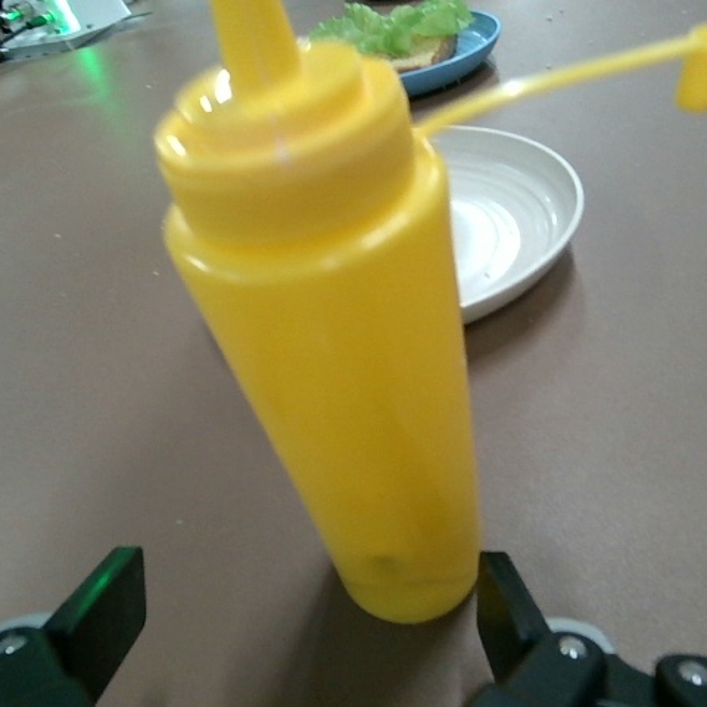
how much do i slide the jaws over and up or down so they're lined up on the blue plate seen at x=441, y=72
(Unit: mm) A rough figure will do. 83 millimeters to the right, then 251 millimeters up
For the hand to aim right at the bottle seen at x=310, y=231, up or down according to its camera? up
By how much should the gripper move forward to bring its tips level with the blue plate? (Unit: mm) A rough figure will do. 322 millimeters
